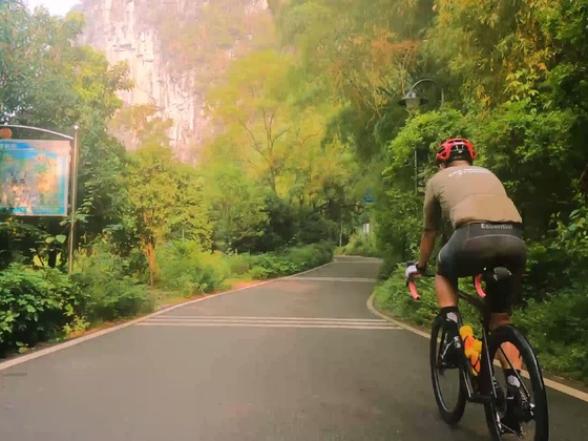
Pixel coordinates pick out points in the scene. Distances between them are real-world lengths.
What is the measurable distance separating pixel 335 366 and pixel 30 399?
119 inches

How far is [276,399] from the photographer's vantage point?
518 centimetres

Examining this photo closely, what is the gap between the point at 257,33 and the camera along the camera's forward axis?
75109 mm

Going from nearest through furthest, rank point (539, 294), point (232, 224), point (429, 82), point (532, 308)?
point (532, 308)
point (539, 294)
point (429, 82)
point (232, 224)

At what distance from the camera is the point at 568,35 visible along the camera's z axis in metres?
6.24

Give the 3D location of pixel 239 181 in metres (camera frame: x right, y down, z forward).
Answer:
(-2.71, -1.98, 31.98)

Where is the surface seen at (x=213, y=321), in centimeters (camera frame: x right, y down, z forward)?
(-144, 182, 1141)

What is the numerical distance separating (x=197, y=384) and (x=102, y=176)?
7.69 meters

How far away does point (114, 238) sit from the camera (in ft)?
48.7

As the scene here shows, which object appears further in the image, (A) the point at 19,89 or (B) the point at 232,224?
(B) the point at 232,224

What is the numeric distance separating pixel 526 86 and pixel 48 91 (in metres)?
8.68

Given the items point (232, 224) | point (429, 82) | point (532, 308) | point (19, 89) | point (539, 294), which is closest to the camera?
point (532, 308)

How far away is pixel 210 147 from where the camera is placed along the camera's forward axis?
40.7 m

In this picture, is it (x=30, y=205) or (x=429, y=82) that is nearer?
(x=30, y=205)

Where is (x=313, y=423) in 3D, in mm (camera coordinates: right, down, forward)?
(136, 1416, 4432)

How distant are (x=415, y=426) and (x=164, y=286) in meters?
15.6

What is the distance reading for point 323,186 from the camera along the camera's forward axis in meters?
40.4

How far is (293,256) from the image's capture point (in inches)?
1369

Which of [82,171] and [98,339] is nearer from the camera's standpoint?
[98,339]

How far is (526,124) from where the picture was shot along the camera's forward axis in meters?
8.52

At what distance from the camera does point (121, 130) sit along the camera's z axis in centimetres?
4794

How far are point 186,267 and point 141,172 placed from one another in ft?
10.6

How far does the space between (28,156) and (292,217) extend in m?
28.1
